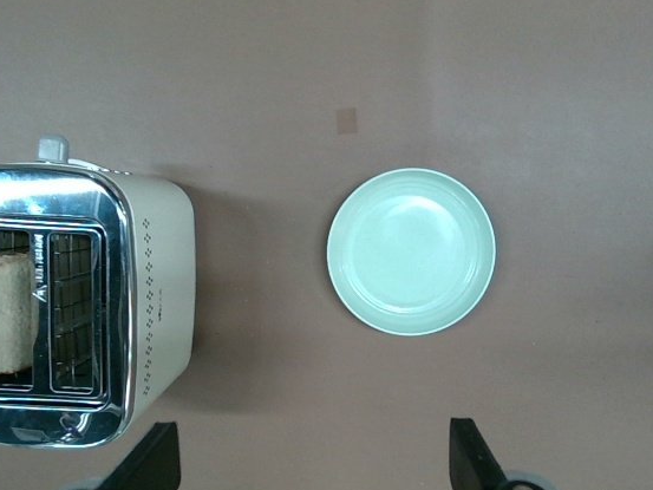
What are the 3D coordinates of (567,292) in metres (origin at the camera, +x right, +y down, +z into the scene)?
(0.301, 0.059, 0.555)

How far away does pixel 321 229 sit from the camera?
1.840ft

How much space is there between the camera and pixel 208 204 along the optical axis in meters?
0.564

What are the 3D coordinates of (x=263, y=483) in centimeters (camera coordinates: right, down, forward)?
(-8.2, 31.3, 59.3)

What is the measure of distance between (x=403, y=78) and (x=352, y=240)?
0.200m

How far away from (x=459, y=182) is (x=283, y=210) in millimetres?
211

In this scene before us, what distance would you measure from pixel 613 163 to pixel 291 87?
39.9cm

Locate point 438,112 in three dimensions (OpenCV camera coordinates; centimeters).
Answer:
(13.4, -15.7, 54.3)

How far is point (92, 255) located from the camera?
38.8 centimetres

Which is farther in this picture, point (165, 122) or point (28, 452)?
point (28, 452)

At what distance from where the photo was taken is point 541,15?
0.530 metres

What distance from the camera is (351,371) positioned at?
57.5 centimetres

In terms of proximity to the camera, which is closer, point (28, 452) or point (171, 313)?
point (171, 313)

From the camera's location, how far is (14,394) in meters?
0.403

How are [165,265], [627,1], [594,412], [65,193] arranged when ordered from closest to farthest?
[65,193]
[165,265]
[627,1]
[594,412]

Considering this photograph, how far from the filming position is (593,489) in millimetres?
576

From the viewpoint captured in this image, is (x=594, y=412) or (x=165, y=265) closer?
(x=165, y=265)

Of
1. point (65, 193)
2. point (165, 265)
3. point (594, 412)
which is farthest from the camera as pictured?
point (594, 412)

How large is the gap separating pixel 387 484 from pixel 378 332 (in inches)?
8.14

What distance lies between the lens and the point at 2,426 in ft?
1.332

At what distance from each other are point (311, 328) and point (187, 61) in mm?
352

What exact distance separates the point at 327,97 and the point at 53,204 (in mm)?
312

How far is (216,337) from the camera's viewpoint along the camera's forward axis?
0.577 m
